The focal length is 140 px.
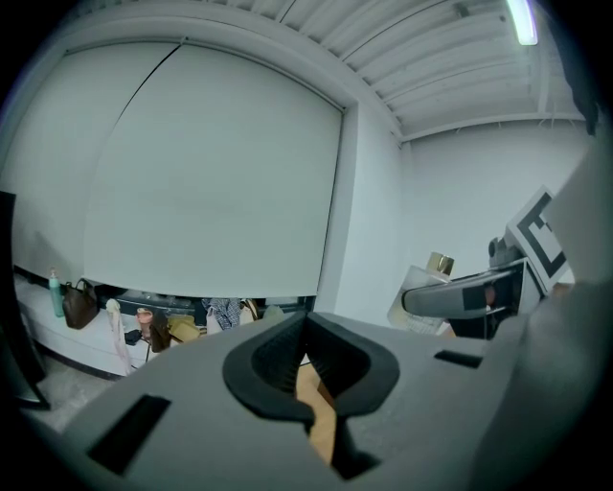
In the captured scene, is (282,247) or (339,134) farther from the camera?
(339,134)

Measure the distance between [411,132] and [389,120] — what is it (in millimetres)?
433

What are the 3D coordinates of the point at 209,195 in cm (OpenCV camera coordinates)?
(-56.8, -27.7, 73.8)

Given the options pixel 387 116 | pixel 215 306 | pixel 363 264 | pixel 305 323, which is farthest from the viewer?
pixel 387 116

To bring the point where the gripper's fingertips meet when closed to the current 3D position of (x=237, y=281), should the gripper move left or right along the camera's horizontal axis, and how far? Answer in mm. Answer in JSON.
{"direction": "left", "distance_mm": 451}

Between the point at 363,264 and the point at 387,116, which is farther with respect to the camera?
the point at 387,116

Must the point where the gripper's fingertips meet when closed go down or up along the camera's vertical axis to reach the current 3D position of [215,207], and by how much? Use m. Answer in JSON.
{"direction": "up", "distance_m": 0.259}

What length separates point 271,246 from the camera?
0.985m

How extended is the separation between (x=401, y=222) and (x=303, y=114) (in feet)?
5.556

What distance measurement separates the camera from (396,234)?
159.7 cm

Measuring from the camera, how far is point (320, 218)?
3.971 feet

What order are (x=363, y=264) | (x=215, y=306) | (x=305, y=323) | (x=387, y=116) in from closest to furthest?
1. (x=305, y=323)
2. (x=215, y=306)
3. (x=363, y=264)
4. (x=387, y=116)

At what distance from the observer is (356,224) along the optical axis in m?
1.160

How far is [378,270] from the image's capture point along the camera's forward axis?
139.3 cm

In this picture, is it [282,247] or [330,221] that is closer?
[282,247]

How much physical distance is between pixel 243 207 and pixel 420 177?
2.172 metres

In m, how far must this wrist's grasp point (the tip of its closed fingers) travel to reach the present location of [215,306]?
0.813

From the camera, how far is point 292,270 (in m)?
1.089

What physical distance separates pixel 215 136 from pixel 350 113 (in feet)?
4.643

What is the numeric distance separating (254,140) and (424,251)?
6.732 ft

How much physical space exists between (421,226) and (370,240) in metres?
0.897

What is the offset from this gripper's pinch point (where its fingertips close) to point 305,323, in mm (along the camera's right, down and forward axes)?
(-9, 7, -11)

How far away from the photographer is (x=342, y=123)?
1.325 meters

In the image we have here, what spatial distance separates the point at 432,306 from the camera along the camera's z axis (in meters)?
0.094

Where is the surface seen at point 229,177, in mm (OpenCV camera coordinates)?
(-473, -398, 792)

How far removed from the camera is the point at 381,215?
4.536 ft

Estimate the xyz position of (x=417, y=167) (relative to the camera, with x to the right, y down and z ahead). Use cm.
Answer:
(155.6, -105.1, 160.1)
